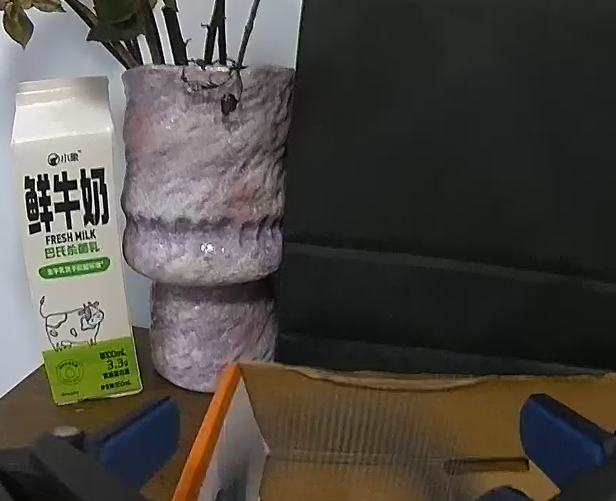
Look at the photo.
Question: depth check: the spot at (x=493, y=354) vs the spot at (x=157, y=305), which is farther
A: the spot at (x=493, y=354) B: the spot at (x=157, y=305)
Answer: B: the spot at (x=157, y=305)

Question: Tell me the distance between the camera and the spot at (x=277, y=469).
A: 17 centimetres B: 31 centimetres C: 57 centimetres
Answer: B: 31 centimetres

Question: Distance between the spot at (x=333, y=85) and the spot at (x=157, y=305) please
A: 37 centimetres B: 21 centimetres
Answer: B: 21 centimetres

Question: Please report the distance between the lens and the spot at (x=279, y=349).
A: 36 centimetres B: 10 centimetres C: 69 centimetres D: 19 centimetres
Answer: A: 36 centimetres

